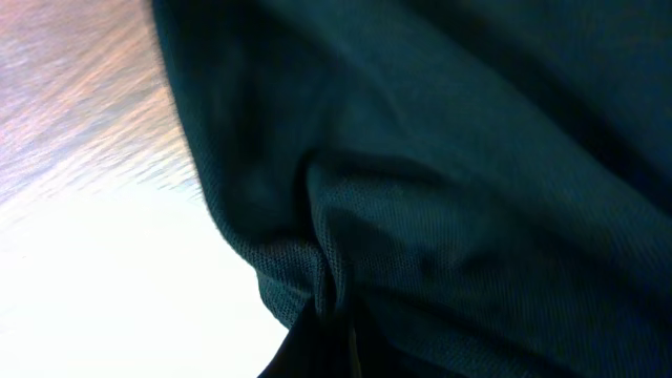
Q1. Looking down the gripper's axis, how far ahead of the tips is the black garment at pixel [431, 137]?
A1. 29 millimetres

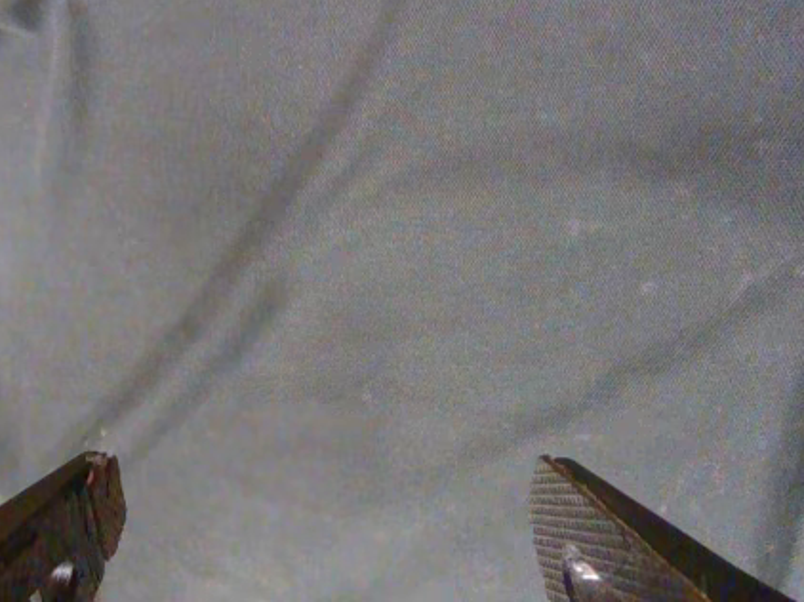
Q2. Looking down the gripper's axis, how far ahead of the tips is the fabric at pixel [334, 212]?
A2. 124 millimetres

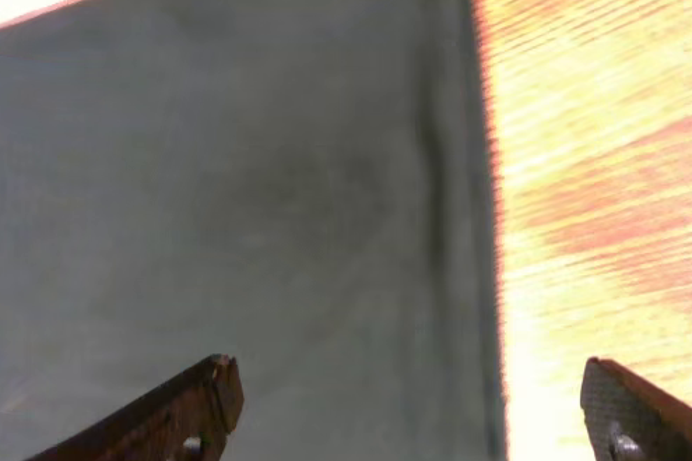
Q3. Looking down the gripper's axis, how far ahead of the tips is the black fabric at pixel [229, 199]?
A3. 99 millimetres

